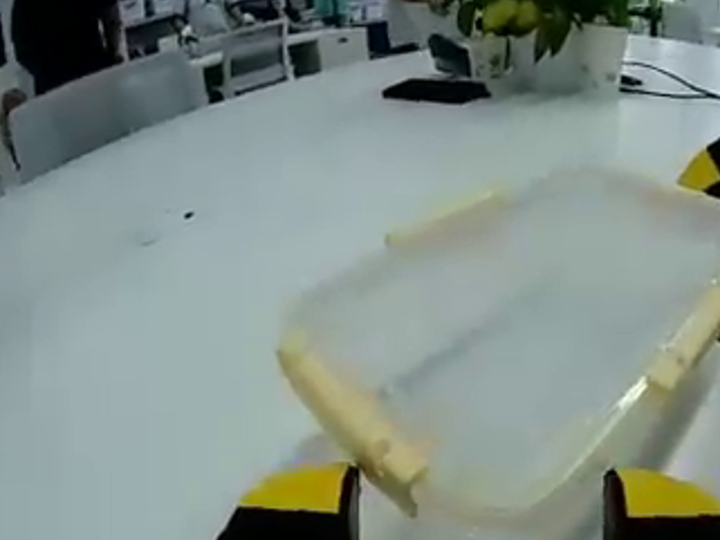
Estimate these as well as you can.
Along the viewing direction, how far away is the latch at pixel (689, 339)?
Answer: About 12.0 cm.
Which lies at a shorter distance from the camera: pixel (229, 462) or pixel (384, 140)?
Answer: Pixel (229, 462).
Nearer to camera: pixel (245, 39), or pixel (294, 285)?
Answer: Pixel (294, 285).
